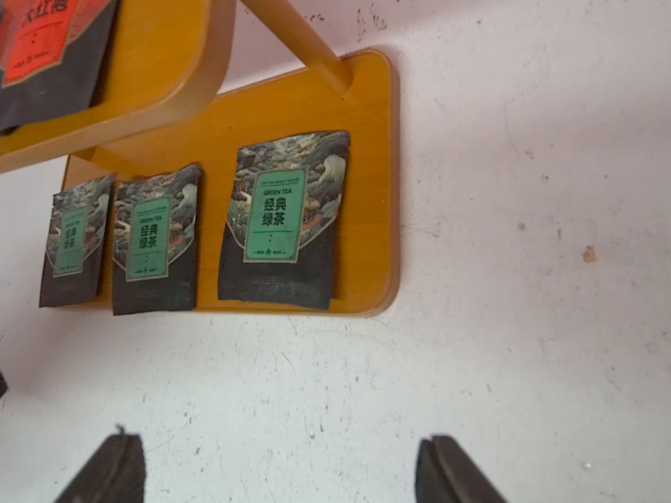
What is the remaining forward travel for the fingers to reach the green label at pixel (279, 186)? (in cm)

17.5 cm

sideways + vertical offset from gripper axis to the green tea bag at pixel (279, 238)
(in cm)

0.6 cm to the left and 4.1 cm down

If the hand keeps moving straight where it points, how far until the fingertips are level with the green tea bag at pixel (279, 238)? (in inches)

6.0 in

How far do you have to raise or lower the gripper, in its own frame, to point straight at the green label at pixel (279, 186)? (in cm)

2.3 cm down

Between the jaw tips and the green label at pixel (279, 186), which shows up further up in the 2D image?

the green label at pixel (279, 186)

